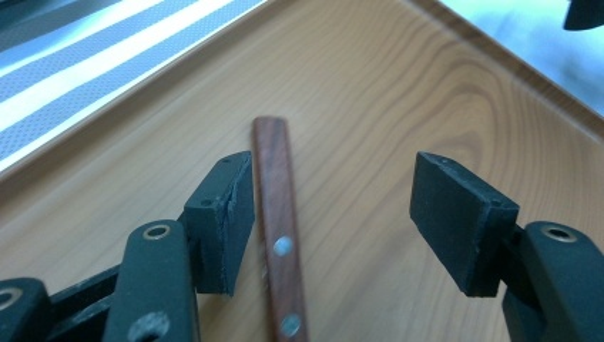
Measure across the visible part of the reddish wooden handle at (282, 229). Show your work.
Actual size: about 1.5 cm
Edge pixels: (260, 231), (297, 228)
Size in pixels = sqrt((297 - 260)^2 + (231 - 228)^2) = 37 px
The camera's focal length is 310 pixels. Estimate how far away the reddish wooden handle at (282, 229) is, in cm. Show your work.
Depth = focal length * actual size / size in pixels = 310 * 1.5 / 37 = 12.6 cm
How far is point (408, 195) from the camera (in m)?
0.159
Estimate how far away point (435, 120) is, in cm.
19.0
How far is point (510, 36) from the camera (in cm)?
26.8
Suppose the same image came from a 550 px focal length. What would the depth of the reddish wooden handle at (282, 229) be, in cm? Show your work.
Depth = focal length * actual size / size in pixels = 550 * 1.5 / 37 = 22.3 cm
